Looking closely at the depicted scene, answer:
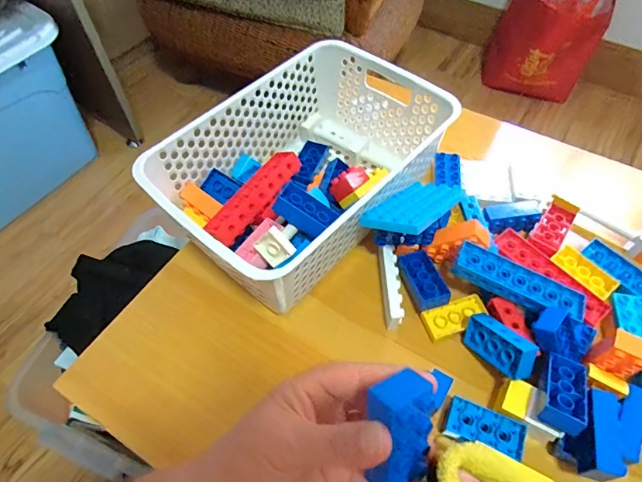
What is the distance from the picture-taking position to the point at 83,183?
1152 millimetres

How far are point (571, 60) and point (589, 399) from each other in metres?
1.33

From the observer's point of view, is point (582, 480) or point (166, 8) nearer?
point (582, 480)

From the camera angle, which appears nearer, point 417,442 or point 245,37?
point 417,442

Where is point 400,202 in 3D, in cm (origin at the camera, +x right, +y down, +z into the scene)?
(8.6, -4.1, 46.4)

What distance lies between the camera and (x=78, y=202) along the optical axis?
45.10 inches

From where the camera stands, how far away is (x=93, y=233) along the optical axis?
1118 millimetres

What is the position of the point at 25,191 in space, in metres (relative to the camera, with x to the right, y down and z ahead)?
(-0.864, -0.146, 1.264)

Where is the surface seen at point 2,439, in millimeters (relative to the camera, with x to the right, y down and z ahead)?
(-628, 392, 852)

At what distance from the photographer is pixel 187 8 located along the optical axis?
122.6 cm

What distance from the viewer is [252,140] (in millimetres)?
541

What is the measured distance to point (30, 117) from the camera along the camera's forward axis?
108.8 centimetres

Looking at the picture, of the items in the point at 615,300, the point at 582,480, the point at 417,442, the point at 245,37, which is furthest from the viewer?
the point at 245,37

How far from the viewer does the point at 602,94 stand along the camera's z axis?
58.31 inches

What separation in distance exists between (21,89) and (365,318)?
1.01 meters

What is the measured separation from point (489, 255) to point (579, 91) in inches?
54.24

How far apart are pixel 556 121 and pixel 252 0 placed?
103.1cm

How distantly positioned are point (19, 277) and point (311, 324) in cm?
90.9

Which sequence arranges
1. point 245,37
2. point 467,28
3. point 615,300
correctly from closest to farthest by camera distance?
1. point 615,300
2. point 245,37
3. point 467,28

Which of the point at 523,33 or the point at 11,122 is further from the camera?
the point at 523,33

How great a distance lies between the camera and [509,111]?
1453 mm

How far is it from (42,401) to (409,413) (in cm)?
82.1

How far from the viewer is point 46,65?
1043 millimetres
